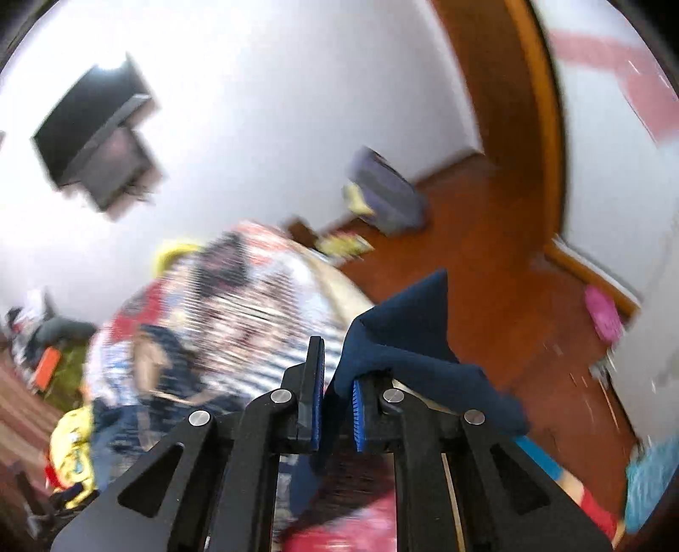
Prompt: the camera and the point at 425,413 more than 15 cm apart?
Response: Nope

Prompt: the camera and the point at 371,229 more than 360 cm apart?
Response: Nope

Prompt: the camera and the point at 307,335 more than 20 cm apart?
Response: Yep

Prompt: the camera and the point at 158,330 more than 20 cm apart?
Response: Yep

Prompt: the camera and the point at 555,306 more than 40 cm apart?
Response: Yep

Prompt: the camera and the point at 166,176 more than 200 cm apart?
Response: Nope

